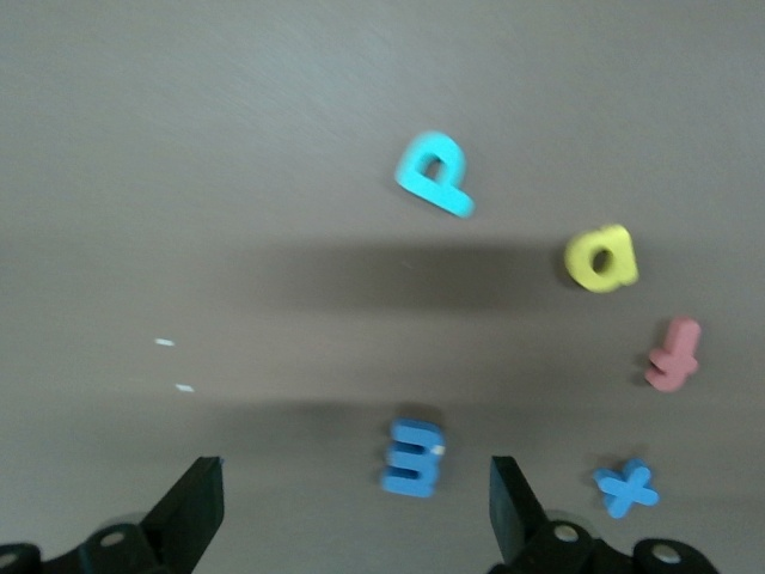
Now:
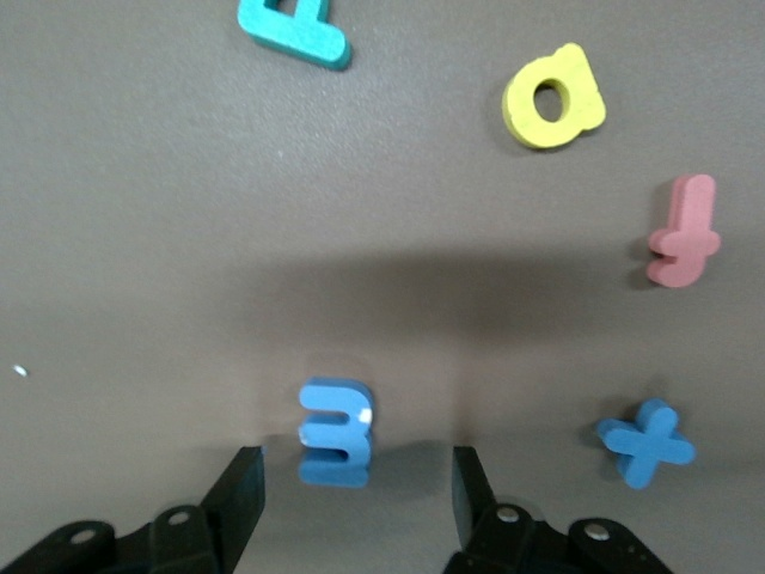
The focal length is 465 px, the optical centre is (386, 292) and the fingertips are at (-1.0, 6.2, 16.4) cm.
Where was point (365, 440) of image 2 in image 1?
[433, 466]
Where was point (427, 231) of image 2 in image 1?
[499, 331]
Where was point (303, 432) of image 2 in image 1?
[391, 456]
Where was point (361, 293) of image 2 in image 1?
[447, 368]
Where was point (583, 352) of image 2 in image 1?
[593, 422]
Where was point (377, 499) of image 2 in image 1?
[433, 506]
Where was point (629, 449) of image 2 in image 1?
[614, 491]
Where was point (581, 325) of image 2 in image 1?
[594, 404]
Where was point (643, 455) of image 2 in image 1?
[623, 496]
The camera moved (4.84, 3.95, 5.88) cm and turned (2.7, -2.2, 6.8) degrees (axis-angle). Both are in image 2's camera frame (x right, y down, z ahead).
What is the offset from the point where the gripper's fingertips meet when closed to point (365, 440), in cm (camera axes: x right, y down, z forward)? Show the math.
Same point in image 1: (433, 466)
Lens distortion: small
Without the rotation = (433, 466) rotated by (-2.7, 2.2, -6.8) degrees = (474, 484)
Parallax in x = 474 - 365 = 109 px
Pixels from centre = 474 - 386 = 88 px
Depth = (focal length * move right - pixels from centre * move ahead) / parallax = (465 * 4.84 - 88 * 5.88) / 109 = (2250.6 - 517.44) / 109 = 1733.16 / 109 = 15.9 cm
Right of the camera = (x - centre x) * depth / focal length = (365 - 386) * 15.9 / 465 = -0.7 cm
Down from the camera = (y - centre y) * depth / focal length = (440 - 292) * 15.9 / 465 = 5.1 cm
Offset = (right, down, depth) - fingertips = (-0.7, 5.1, 15.9) - (-1.0, 6.2, 16.4) = (0.3, -1.1, -0.5) cm
Would closing now pinch that exact spot? maybe
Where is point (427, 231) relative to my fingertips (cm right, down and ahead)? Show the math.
Same point in image 1: (499, 331)
Lens distortion: small
Without the rotation = (499, 331) rotated by (-2.7, 2.2, -6.8) degrees = (524, 339)
Parallax in y = 339 - 231 = 108 px
Pixels from centre = 339 - 292 = 47 px
Depth = (focal length * move down - pixels from centre * move ahead) / parallax = (465 * 3.95 - 47 * 5.88) / 108 = (1836.75 - 276.36) / 108 = 1560.39 / 108 = 14.4 cm
Right of the camera = (x - centre x) * depth / focal length = (427 - 386) * 14.4 / 465 = 1.3 cm
Down from the camera = (y - centre y) * depth / focal length = (231 - 292) * 14.4 / 465 = -1.9 cm
Offset = (right, down, depth) - fingertips = (1.3, -1.9, 14.4) - (-1.0, 6.2, 16.4) = (2.3, -8.1, -2.0) cm
Would closing now pinch that exact spot? no
